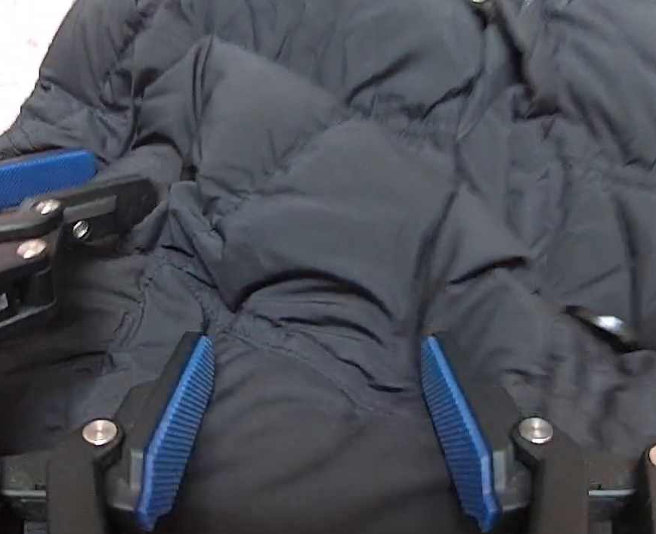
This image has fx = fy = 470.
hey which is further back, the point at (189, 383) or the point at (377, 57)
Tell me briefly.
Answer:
The point at (377, 57), by depth.
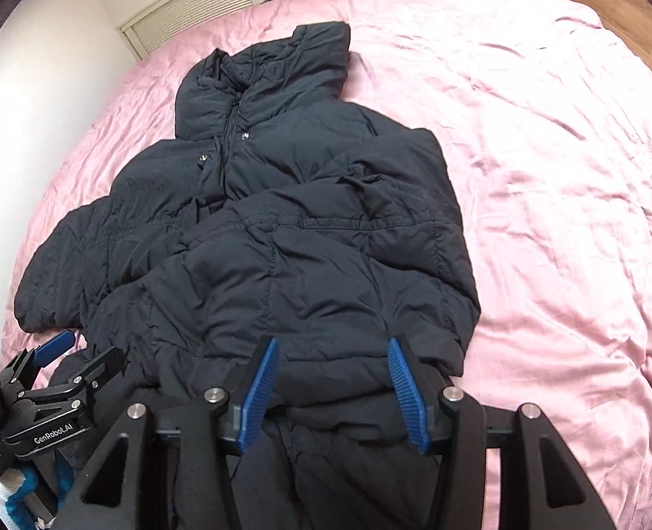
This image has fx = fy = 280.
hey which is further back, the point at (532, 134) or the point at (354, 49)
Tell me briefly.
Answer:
The point at (354, 49), by depth.
